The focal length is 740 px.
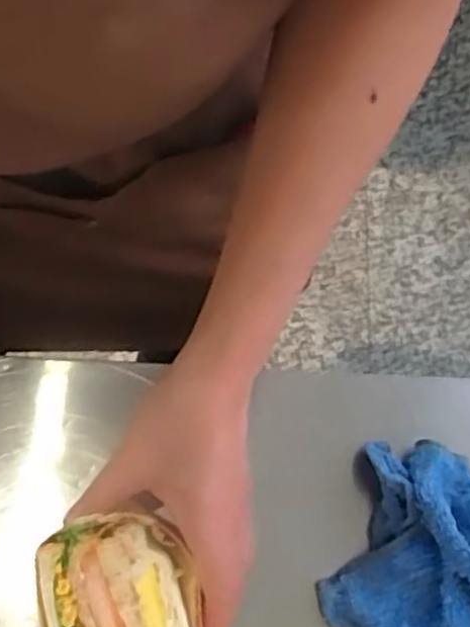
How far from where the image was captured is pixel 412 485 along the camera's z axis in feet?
1.417

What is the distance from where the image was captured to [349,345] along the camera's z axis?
1.375 m

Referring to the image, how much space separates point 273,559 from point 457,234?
3.713ft

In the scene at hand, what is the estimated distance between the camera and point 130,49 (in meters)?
0.249

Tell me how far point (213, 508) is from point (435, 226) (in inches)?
46.94

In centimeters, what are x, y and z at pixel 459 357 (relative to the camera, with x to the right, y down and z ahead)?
(40.8, 8.4, 136.5)

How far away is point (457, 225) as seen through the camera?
58.43 inches

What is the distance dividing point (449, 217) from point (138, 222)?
112.6 centimetres

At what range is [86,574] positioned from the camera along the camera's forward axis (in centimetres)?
37.8

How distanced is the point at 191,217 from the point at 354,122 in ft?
0.503

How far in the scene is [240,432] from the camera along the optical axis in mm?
391

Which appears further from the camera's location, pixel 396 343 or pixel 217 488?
pixel 396 343

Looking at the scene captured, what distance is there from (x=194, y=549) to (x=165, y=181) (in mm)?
223

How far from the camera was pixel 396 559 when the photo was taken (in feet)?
1.418

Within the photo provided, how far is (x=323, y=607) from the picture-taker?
43.5 cm

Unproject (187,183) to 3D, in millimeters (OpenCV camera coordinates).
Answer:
(-30, -78, 463)

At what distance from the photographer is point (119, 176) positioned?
42.2cm

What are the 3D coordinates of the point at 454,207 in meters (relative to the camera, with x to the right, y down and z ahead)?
(0.430, -0.202, 1.500)

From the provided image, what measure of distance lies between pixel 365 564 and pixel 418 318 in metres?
1.002
